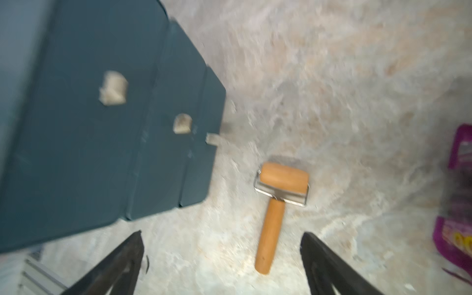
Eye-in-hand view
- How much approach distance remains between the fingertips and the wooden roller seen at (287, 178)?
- about 114mm
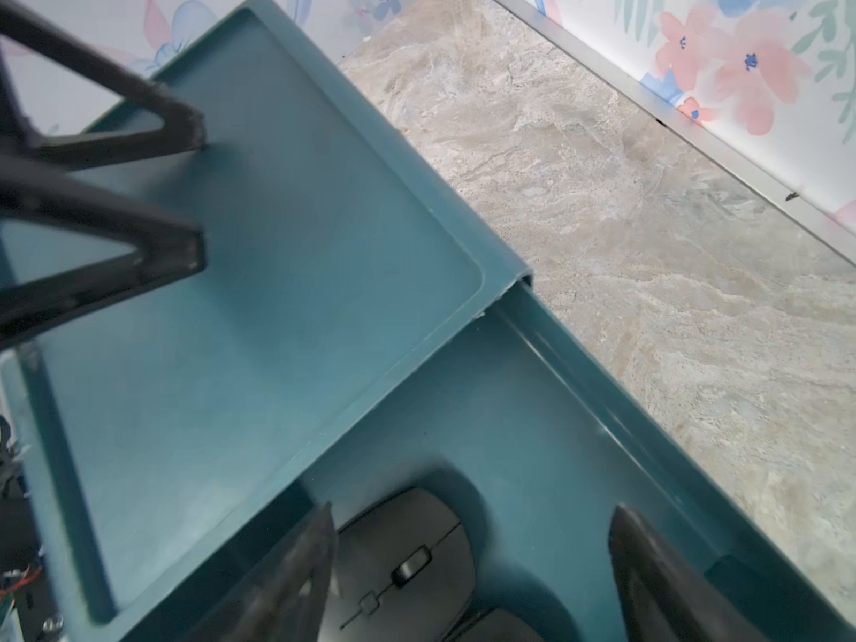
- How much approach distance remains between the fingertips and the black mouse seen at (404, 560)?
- about 34mm
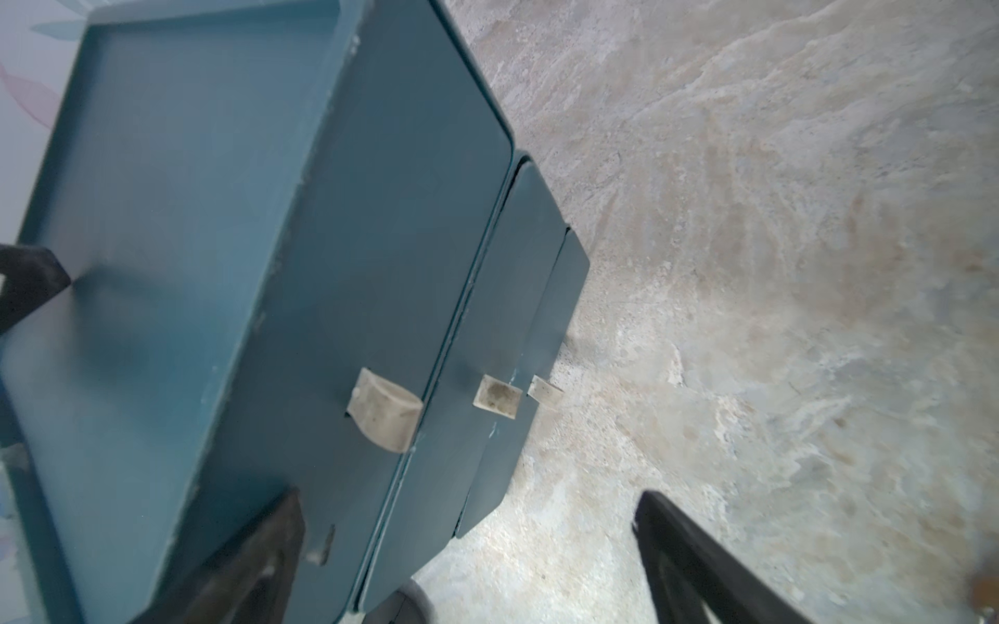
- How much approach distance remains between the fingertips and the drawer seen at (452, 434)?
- about 56mm
